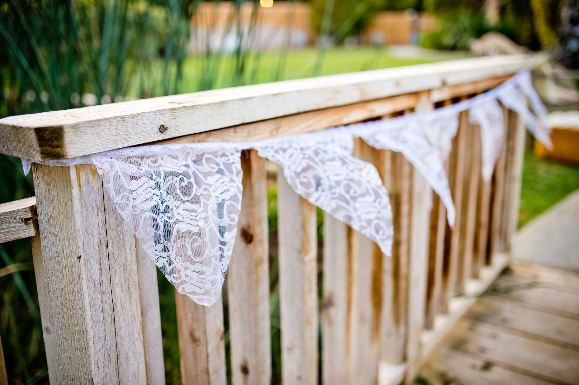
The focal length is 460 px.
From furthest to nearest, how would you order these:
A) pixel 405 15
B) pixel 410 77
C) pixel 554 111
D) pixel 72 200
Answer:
pixel 405 15 → pixel 554 111 → pixel 410 77 → pixel 72 200

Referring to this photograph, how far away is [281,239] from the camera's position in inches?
46.8

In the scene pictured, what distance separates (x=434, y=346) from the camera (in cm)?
195

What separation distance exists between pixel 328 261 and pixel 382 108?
47 cm

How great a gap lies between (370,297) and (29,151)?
1.14 metres

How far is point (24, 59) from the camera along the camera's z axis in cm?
113

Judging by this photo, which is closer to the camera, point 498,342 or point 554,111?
point 498,342

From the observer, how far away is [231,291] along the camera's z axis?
1081mm

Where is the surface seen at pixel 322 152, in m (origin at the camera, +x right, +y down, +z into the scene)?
(0.07, -0.09, 1.03)

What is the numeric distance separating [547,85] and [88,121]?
2.35m

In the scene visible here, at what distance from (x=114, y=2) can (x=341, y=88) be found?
0.74 meters

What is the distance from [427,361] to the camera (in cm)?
189

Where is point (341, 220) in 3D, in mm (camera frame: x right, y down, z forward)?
(131, 70, 1159)

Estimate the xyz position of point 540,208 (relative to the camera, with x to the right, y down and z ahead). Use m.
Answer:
(2.11, 0.13, 3.87)

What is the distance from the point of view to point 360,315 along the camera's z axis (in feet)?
5.02

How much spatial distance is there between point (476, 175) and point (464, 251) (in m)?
0.36

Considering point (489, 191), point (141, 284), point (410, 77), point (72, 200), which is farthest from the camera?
point (489, 191)

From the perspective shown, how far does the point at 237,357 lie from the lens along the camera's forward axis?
112cm

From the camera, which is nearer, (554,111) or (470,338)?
(470,338)

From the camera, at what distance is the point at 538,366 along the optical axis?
1.80 meters

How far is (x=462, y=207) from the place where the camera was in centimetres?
206

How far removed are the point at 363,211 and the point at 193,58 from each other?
5.19ft

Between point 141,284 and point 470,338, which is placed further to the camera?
point 470,338
